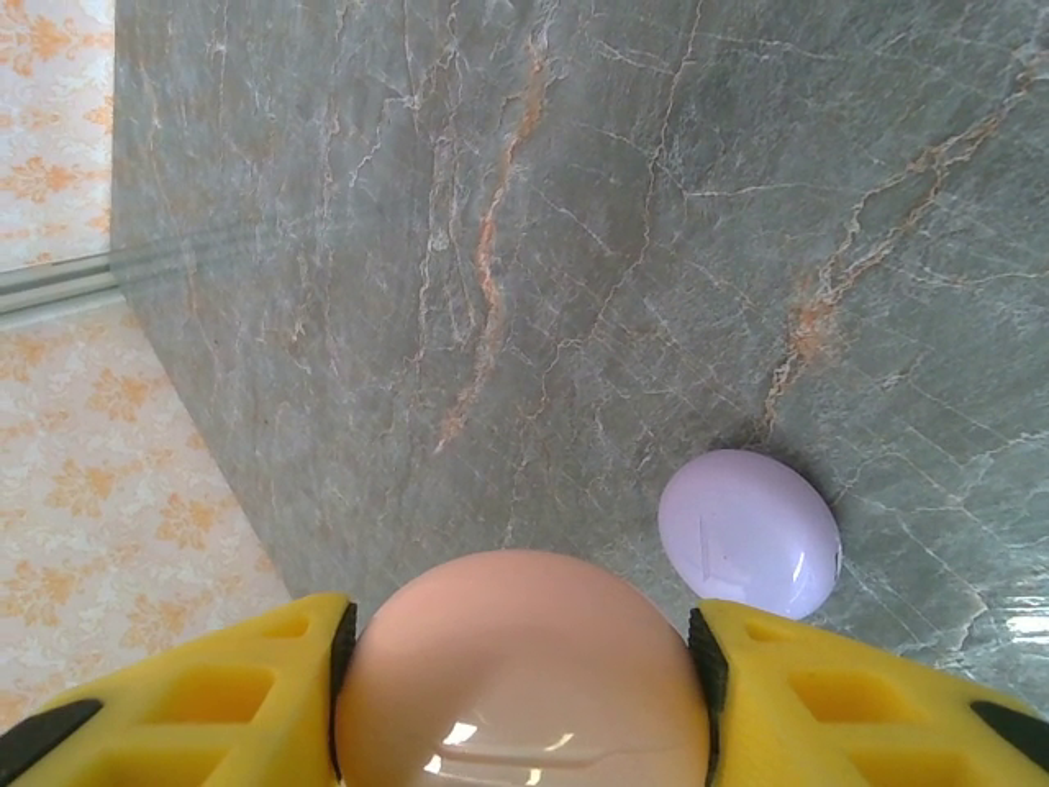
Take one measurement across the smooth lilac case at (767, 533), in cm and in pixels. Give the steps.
Real span ≈ 4.7 cm
Opposite edges: (660, 509), (839, 550)
Span in pixels = √((839 - 660)² + (550 - 509)²) = 184 px
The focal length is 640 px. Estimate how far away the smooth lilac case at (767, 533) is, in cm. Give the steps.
Distance = focal length · real span / span in pixels = 640 · 4.7 / 184 = 16.3 cm
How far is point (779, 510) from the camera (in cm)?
15.6
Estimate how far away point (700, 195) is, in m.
0.16
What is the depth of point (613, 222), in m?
0.18
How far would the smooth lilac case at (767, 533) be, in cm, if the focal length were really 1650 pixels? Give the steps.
Distance = focal length · real span / span in pixels = 1650 · 4.7 / 184 = 42.1 cm
